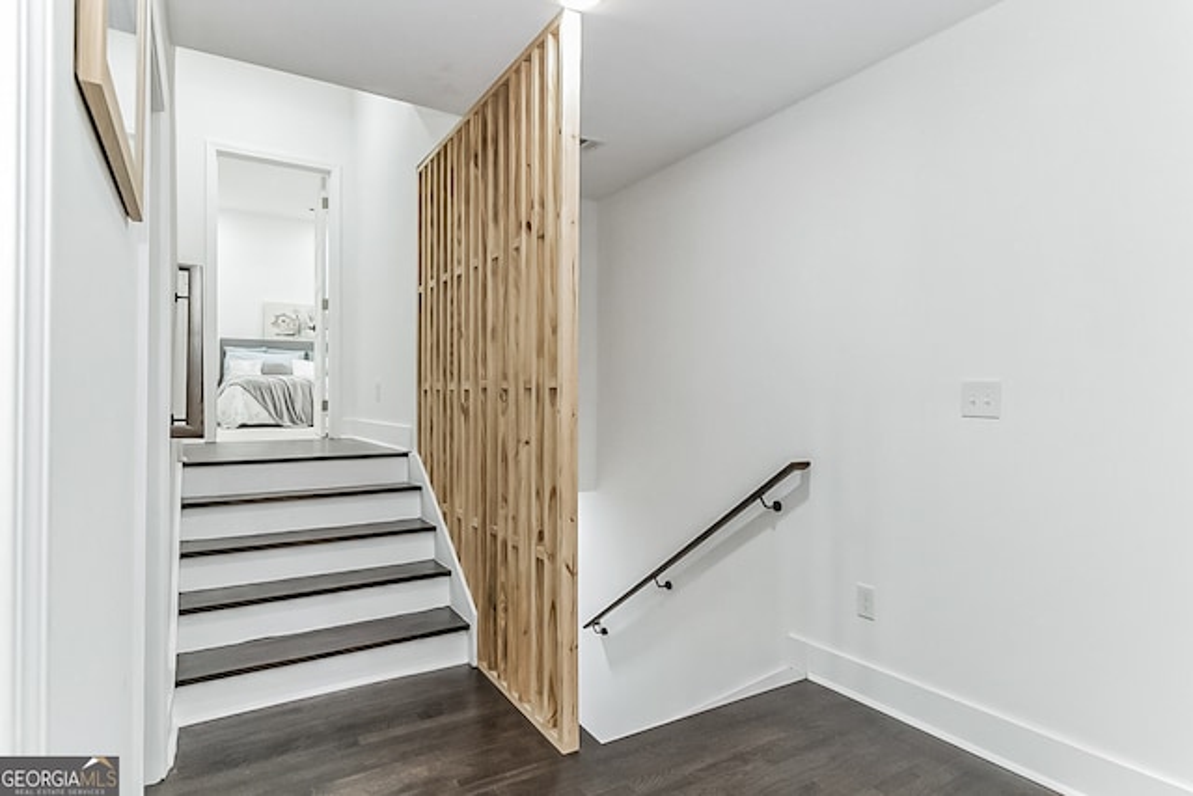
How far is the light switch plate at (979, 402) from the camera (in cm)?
230.7
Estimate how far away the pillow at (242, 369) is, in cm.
724.8
